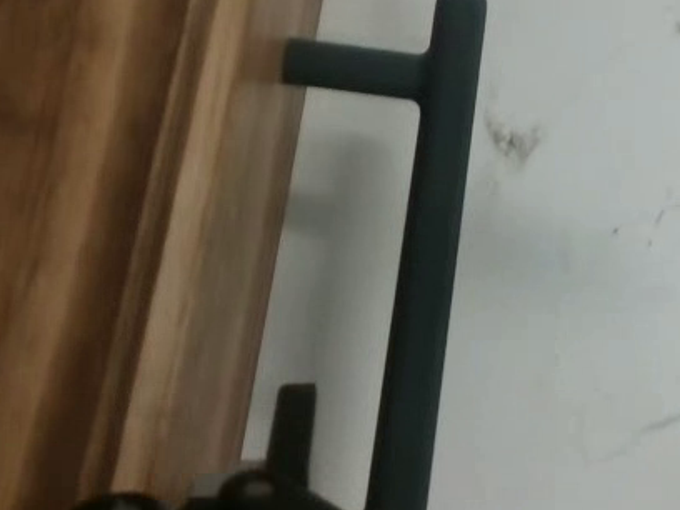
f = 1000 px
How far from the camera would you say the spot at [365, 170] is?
Close to 34.7 centimeters.
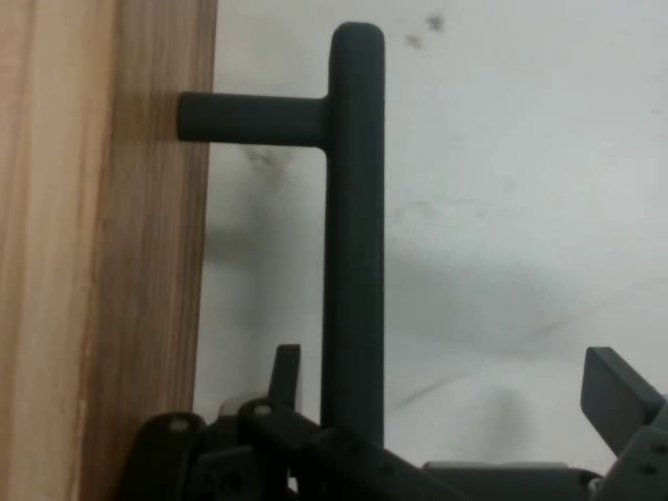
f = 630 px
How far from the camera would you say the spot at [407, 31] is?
Close to 25.4 centimeters.
